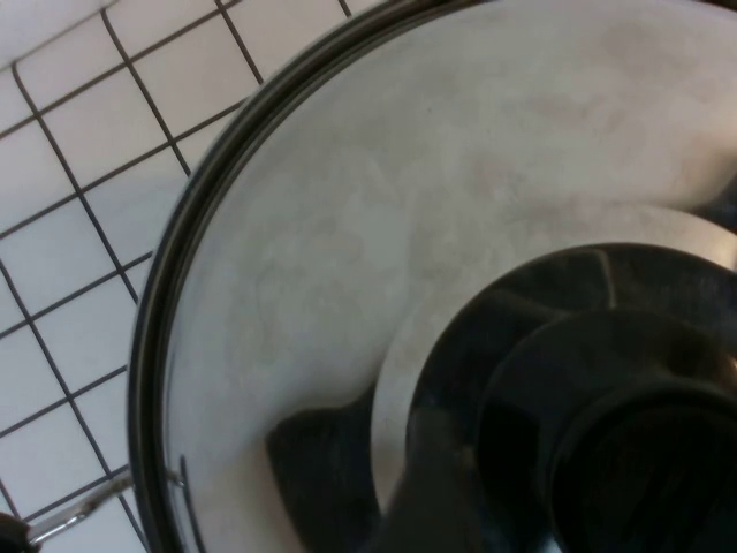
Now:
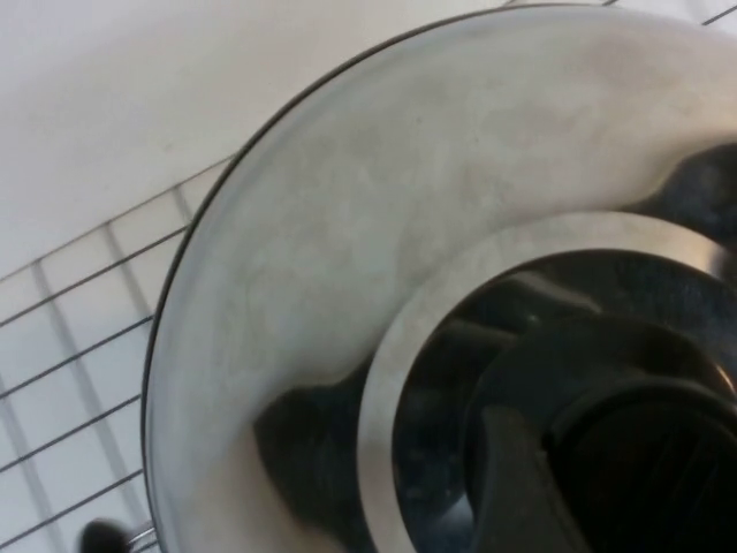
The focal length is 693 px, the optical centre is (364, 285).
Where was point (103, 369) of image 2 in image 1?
[40, 252]
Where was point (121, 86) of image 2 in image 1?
out of view
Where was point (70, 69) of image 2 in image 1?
out of view
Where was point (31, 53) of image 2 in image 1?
out of view
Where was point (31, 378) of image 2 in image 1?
out of view
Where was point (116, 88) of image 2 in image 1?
out of view
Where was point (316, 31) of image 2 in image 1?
out of view
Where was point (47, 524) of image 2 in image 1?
out of view
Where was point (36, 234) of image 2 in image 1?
out of view
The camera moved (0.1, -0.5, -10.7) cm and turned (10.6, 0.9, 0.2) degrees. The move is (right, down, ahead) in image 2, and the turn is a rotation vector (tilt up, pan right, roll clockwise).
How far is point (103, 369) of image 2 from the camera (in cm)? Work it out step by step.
In image 1: (40, 252)
Lens distortion: small
Corrected for the turn = (40, 252) rotated by (-10.6, -0.9, -0.2) degrees = (24, 382)
Shift in x = 24 - 103 = -79 px
Pixels from centre = 24 - 364 = -340 px
Depth = (focal length · move right - pixels from centre · move ahead) / shift = (693 · 0.1 - (-340) · (-10.7)) / (-79) = (69.3 - 3638) / (-79) = -3568.7 / (-79) = 45.2 cm
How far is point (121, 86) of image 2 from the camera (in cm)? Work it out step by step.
In image 1: out of view, so can't triangulate
Depth ≈ 35.2 cm
